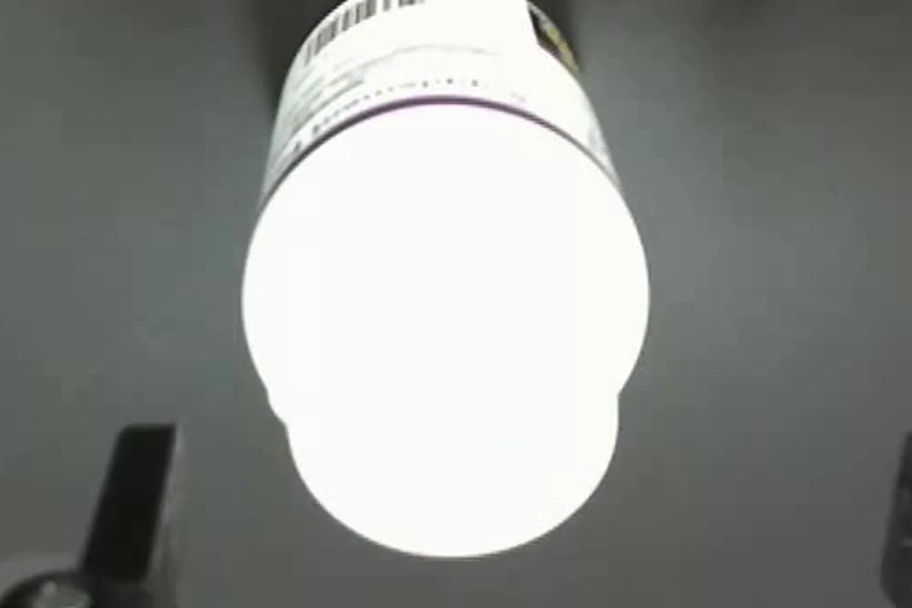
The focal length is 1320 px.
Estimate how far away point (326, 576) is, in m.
0.30
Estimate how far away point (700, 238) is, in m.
0.25
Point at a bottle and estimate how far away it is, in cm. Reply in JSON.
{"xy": [443, 263], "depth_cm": 16.2}
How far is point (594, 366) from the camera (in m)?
0.16
